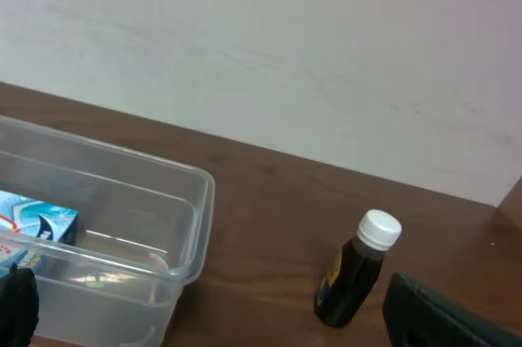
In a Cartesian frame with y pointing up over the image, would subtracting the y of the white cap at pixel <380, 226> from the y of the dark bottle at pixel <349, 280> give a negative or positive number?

Negative

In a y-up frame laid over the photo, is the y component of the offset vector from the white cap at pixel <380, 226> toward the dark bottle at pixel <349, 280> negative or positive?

Negative

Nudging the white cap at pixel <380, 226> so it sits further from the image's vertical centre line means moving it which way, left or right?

Right

